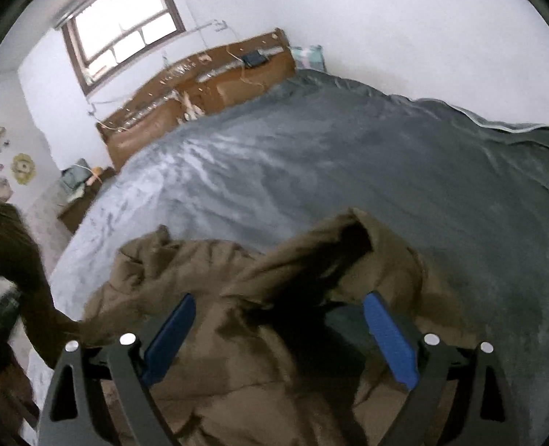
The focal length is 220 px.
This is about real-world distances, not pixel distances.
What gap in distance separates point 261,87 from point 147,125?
981 millimetres

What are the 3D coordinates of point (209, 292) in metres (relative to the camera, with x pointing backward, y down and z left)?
(-0.317, 0.104, 0.098)

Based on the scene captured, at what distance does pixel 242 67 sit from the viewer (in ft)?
4.896

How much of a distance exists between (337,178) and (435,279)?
1.160 feet

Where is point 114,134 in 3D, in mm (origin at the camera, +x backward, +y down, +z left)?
(-1518, -802, 1429)

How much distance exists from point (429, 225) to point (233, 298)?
1.014 ft

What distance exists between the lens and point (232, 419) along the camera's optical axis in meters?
0.127

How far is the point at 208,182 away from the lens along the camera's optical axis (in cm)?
70.2

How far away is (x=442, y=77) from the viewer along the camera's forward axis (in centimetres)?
48.3

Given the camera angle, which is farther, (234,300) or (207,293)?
(207,293)

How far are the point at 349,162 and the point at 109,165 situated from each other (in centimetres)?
214.0

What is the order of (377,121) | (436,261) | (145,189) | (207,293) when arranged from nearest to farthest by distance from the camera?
1. (436,261)
2. (207,293)
3. (377,121)
4. (145,189)

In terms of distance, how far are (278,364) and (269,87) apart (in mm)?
1779

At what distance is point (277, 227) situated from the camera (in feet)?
1.381

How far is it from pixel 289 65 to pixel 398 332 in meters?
1.907

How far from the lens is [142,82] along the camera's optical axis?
1398 mm

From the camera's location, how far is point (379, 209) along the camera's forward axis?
14.23 inches

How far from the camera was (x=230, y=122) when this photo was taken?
3.931 ft

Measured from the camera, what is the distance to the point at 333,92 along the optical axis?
1019mm

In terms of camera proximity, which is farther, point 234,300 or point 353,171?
point 353,171

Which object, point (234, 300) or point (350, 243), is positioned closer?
point (350, 243)

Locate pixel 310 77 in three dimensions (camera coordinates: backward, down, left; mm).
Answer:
(-1272, -988, -238)

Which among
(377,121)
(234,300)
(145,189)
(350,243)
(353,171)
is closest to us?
(350,243)
